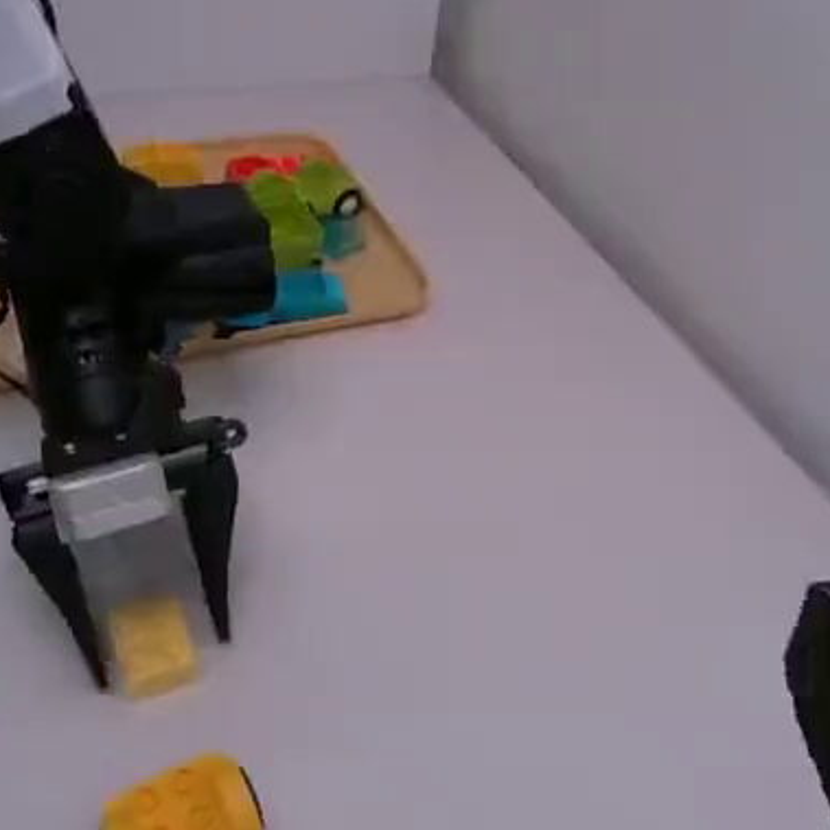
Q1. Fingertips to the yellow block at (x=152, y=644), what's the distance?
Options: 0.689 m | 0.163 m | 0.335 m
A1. 0.335 m

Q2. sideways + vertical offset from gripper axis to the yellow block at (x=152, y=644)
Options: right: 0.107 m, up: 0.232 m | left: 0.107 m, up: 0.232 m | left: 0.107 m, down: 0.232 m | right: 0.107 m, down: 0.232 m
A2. left: 0.107 m, down: 0.232 m

